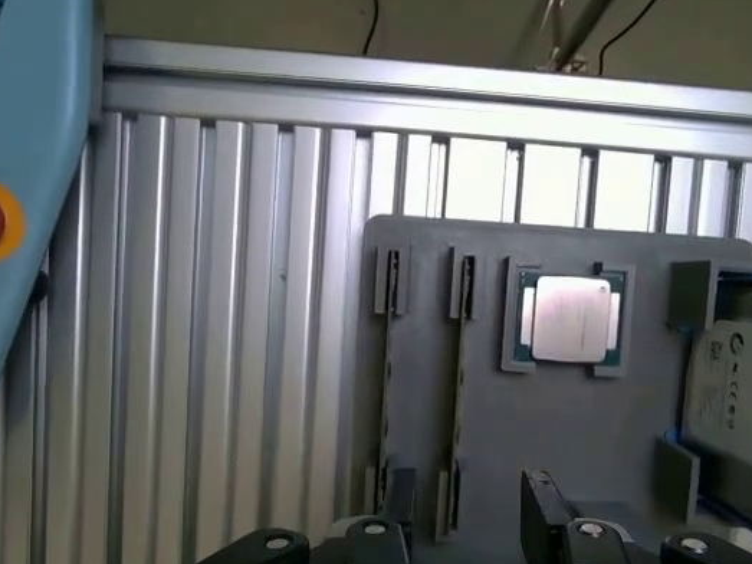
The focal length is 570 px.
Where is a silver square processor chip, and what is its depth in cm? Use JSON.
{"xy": [570, 302], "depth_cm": 28.1}
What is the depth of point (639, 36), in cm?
110.4
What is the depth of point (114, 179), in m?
0.289
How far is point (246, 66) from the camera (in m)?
0.287
